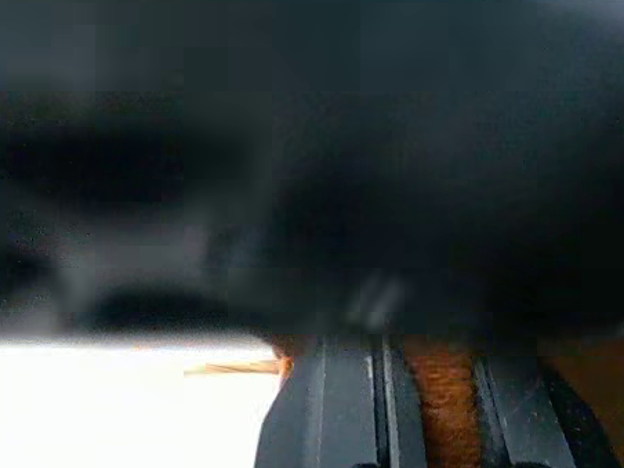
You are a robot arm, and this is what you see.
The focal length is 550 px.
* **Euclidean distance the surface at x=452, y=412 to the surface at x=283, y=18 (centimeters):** 5
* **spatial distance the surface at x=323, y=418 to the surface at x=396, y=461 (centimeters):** 1
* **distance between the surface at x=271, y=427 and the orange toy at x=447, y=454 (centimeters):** 2
